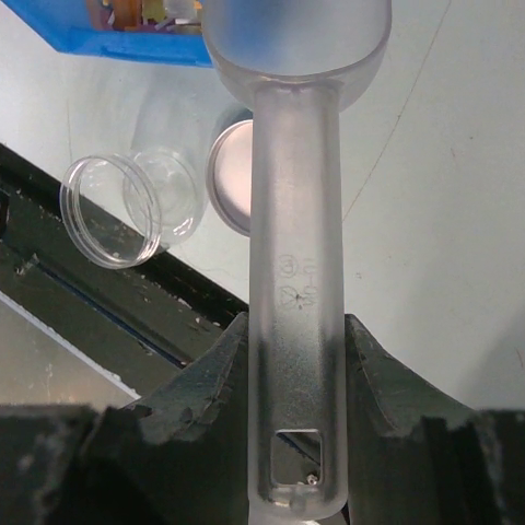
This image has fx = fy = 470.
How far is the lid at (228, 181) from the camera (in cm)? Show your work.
Actual span ~ 7.1 cm
Opposite edges: (228, 224), (230, 127)
Span in the image = sqrt((230 - 228)**2 + (224 - 127)**2) = 97 px
Distance = focal length * actual span / span in the image = 470 * 7.1 / 97 = 34.4 cm
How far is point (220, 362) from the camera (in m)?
0.10
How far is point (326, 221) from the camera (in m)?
0.13
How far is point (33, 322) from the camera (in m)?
0.49
